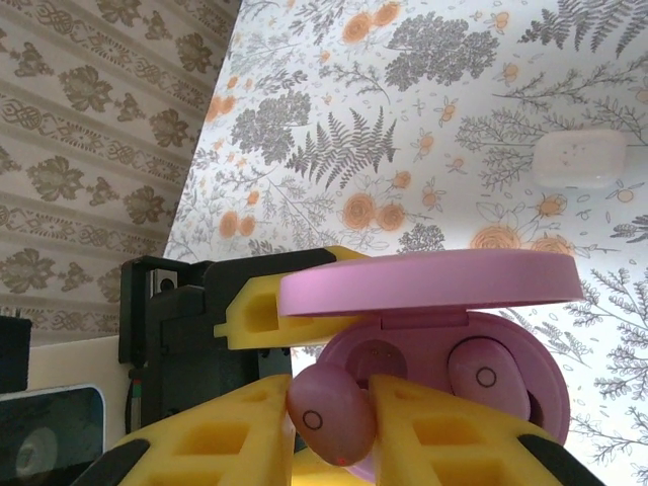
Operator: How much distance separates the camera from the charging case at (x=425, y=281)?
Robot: ~6.3 cm.
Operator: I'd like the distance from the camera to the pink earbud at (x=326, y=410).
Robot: ~7.7 cm.
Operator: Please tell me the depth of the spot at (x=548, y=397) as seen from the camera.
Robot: ~8.6 cm.
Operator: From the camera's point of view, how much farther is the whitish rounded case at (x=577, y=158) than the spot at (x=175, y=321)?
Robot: ~17.3 cm.
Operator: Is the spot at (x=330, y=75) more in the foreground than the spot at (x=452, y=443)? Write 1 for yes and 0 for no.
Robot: 0
